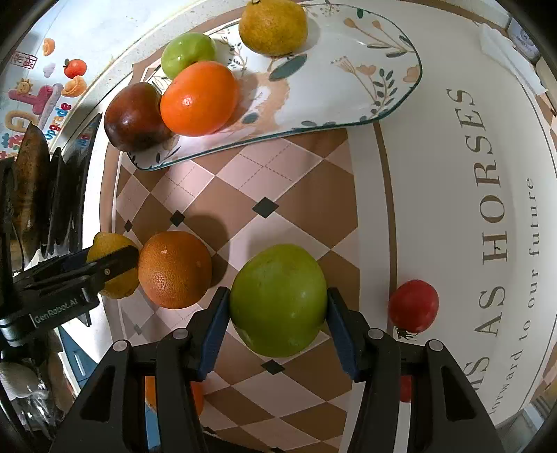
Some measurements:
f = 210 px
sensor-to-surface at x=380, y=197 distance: 4.9 inches
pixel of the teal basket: not visible
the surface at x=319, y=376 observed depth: 5.2 inches
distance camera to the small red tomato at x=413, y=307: 3.8 inches
